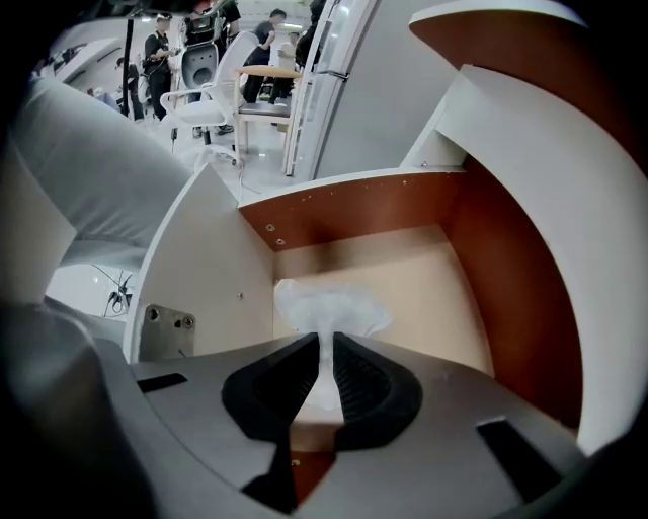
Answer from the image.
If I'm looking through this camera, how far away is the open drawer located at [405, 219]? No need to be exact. 196 millimeters
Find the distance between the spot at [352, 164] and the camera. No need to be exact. 535 millimeters
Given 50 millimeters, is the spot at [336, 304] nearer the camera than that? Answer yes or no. no
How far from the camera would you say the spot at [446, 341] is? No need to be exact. 141 millimeters
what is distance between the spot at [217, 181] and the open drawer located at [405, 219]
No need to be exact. 231 millimeters
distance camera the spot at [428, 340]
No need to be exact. 148 millimeters
